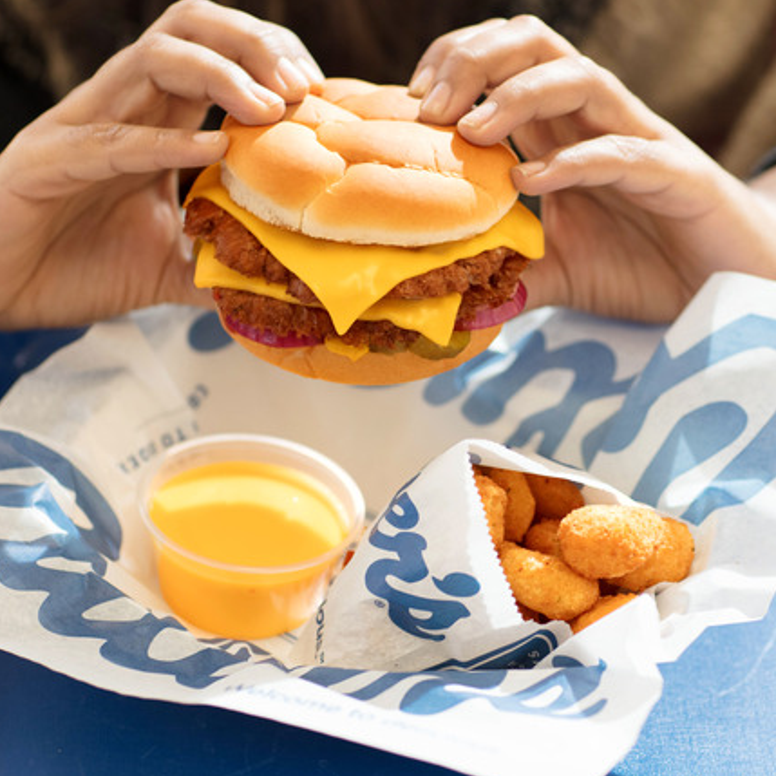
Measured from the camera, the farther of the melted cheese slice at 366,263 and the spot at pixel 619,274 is the spot at pixel 619,274.
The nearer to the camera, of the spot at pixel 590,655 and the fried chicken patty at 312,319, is the spot at pixel 590,655.
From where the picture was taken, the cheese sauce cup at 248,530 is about 73.3 cm away.
